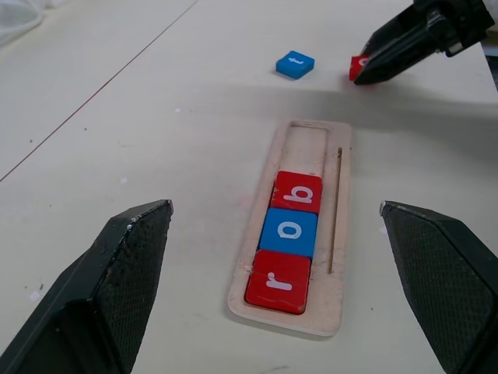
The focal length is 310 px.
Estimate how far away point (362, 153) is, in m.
0.222
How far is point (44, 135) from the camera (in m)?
0.249
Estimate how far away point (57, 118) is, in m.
0.263
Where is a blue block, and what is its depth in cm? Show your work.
Pixel: (289, 230)
Edges: (264, 227), (315, 236)
Span in the image = √((315 - 264)² + (236 - 227)²) = 52 px
Physical span ≈ 2.9 cm
Distance from the camera = focal length × physical span / span in the image = 310 × 2.9 / 52 = 17.3 cm
